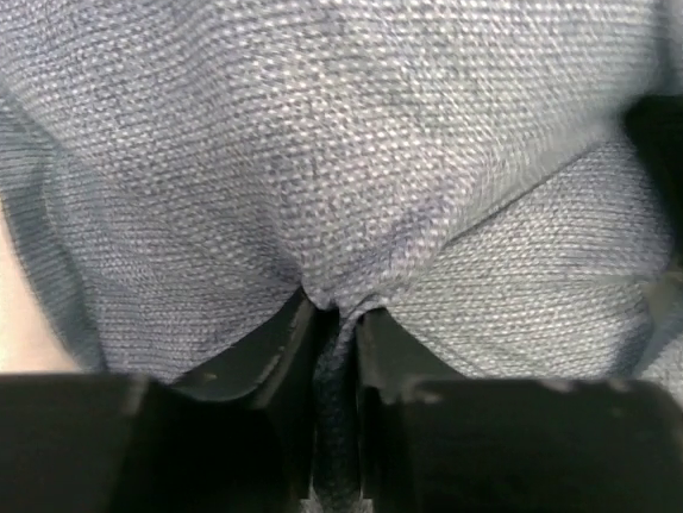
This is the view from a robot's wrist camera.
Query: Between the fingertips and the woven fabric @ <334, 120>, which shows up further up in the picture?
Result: The woven fabric @ <334, 120>
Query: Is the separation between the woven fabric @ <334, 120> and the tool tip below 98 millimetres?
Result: Yep
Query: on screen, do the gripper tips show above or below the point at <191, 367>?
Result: Above
